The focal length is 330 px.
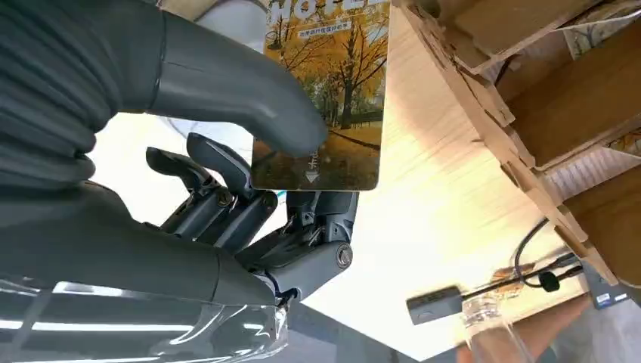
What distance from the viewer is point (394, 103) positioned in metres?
0.242

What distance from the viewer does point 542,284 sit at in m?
0.418

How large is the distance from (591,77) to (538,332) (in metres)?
0.504

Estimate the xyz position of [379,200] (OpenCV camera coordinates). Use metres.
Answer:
(0.055, 0.015, 0.306)

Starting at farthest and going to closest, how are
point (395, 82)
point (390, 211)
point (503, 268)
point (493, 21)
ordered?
point (503, 268), point (390, 211), point (395, 82), point (493, 21)

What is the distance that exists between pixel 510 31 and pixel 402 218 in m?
0.215

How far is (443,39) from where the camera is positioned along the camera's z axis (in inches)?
6.54

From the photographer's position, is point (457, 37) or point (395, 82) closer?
point (457, 37)

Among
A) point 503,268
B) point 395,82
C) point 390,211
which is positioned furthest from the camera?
point 503,268

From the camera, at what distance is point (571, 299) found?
49.4 cm

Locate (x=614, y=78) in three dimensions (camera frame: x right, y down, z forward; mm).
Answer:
(141, -51, 156)

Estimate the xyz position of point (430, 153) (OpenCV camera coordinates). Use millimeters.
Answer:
(93, -26, 277)

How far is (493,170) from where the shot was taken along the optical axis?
0.977 ft

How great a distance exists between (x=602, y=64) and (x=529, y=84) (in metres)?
0.031

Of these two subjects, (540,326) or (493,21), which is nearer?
(493,21)

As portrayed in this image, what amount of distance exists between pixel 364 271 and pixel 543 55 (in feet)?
0.892

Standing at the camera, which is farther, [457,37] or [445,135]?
[445,135]

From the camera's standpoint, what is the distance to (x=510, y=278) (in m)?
0.423

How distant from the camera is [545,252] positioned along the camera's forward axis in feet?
1.301

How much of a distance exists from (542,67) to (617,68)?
0.032 meters

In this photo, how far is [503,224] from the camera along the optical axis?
353mm

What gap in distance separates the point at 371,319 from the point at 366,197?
236mm

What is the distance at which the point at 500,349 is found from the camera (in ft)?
1.345
